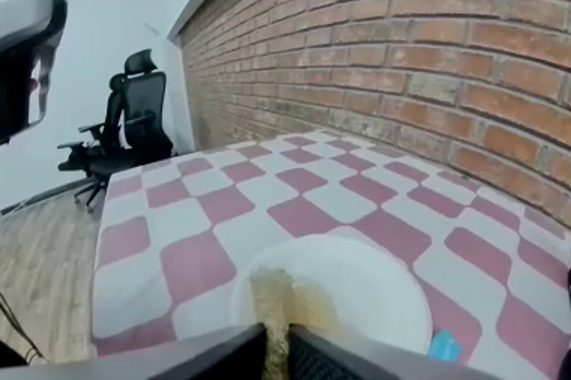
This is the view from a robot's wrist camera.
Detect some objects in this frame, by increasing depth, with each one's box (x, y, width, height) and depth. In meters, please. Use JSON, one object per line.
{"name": "blue plastic object", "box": [428, 329, 33, 33], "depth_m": 0.132}
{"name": "white plate", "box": [230, 234, 203, 120], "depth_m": 0.183}
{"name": "black office chair", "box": [59, 50, 114, 159], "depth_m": 1.512}

